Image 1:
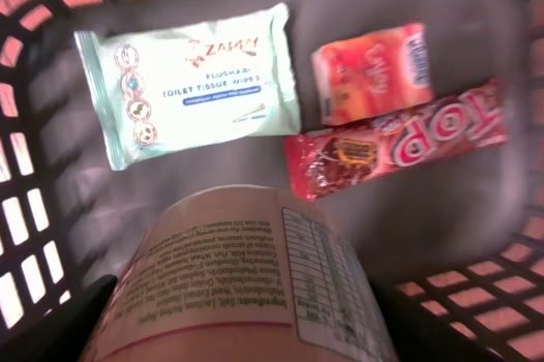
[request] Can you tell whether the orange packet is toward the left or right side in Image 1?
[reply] right
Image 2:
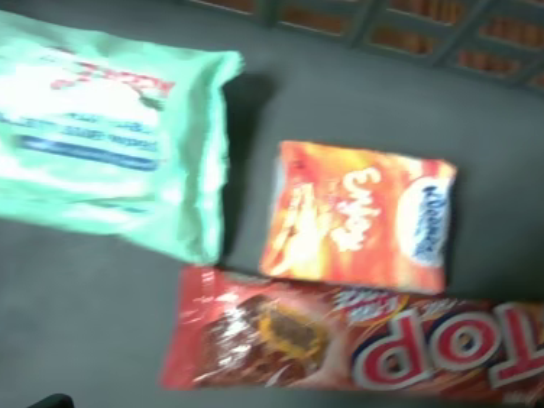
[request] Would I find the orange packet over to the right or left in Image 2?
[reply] right
